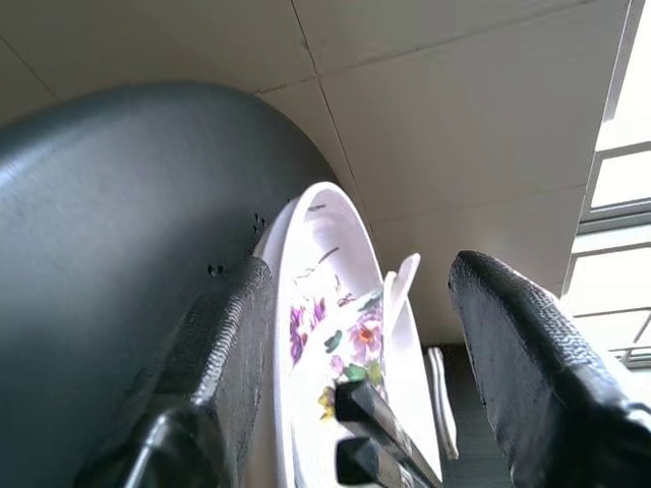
1. What's the camera's distance to the spot at (x=474, y=214) in centimeters? Leave out the unit.
50
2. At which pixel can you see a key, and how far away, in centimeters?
Not in this picture.
3. Estimate, in the real 3D scene, the distance from the spot at (x=260, y=34) to the spot at (x=302, y=31). (in centimeters) Leave out the unit.
3
